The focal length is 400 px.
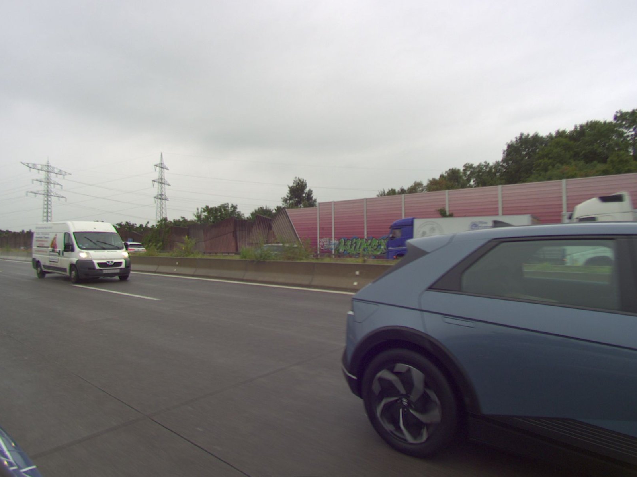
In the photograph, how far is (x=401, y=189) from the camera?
42.1 metres

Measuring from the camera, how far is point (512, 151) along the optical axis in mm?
63286

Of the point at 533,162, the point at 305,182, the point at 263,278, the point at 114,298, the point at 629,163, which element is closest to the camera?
the point at 114,298

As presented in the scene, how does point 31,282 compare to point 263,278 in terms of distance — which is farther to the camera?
point 31,282

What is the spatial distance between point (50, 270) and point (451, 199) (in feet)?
88.2

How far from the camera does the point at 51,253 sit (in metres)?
16.7

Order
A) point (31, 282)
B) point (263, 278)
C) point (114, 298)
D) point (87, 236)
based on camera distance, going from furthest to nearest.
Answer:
1. point (87, 236)
2. point (31, 282)
3. point (263, 278)
4. point (114, 298)

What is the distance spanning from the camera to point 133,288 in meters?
13.5

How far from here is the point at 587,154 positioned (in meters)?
53.2

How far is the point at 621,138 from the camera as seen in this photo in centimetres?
5163

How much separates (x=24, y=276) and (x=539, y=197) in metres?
30.9

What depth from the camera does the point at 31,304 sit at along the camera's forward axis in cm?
998

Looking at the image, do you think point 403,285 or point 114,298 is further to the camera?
point 114,298

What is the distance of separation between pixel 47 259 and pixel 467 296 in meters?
18.1

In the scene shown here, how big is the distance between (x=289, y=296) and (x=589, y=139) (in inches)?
2193

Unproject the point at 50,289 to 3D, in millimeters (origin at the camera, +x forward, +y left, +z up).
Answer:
(13597, 9296, -1706)

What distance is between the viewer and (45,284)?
15.0m

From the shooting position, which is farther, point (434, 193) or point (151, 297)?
point (434, 193)

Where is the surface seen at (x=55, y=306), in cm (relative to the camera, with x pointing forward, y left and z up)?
(968, 650, -163)

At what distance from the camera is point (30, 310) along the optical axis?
29.5ft

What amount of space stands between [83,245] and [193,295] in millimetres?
10687

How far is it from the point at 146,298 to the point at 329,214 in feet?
99.7

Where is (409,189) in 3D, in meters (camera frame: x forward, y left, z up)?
(38.58, -8.79, 4.60)
